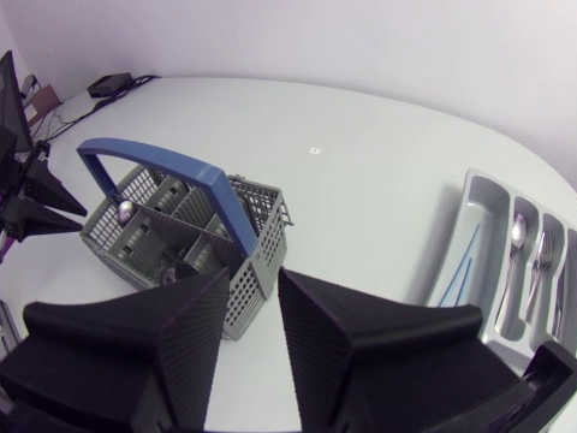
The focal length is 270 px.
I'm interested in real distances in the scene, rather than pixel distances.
the spot at pixel 67,48 distance from the spot at pixel 268,54 ... 51.5 inches
nearer item, the spot at pixel 454,173 vs the spot at pixel 146,221 ... the spot at pixel 146,221
the spot at pixel 35,288 camera distance ... 13.8 inches
the spot at pixel 67,48 distance from lens ... 36.9 inches
